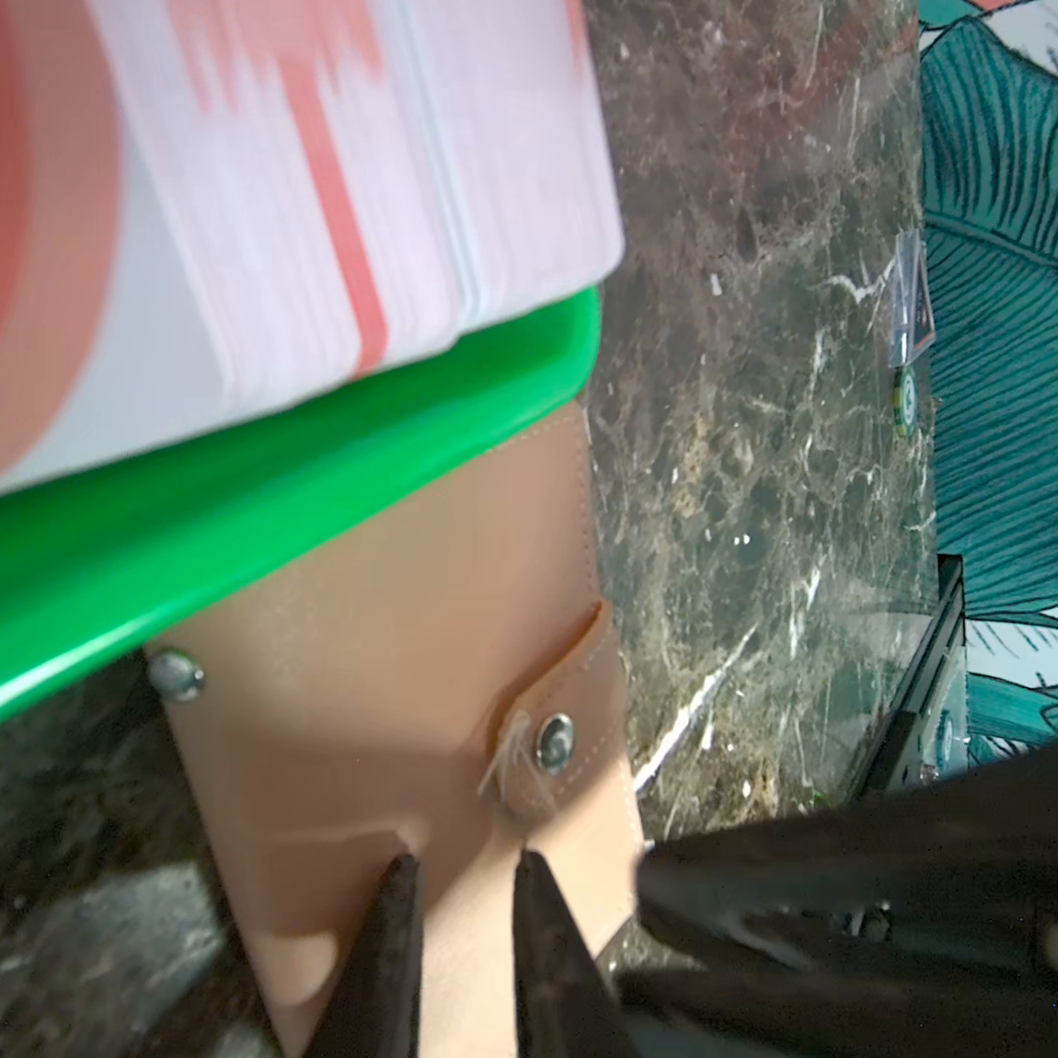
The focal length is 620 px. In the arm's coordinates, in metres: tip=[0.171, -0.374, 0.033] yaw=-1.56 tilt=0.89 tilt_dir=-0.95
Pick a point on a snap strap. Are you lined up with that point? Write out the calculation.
Snap strap: at (554, 741)
Where the gripper would land if lowered vertically: (453, 881)
Offset right in the picture ≈ 0.019 m
Offset up in the picture ≈ 0.017 m
Picture right, in the arm's axes = (cos(yaw), sin(yaw)) = (cos(-1.56), sin(-1.56)) = (0.011, -1.000)
Picture up, in the arm's axes = (-sin(yaw), cos(yaw)) = (1.000, 0.011)
Move = offset right × picture right + offset up × picture up = 0.019 × (0.011, -1.000) + 0.017 × (1.000, 0.011) = (0.017, -0.019) m
New position = tip + move = (0.171, -0.374) + (0.017, -0.019) = (0.188, -0.393) m
Distance to move = √(0.017² + (-0.019)²) = 0.025 m
Lined up (within 0.02 m)? 0.025 ≥ 0.02, so no
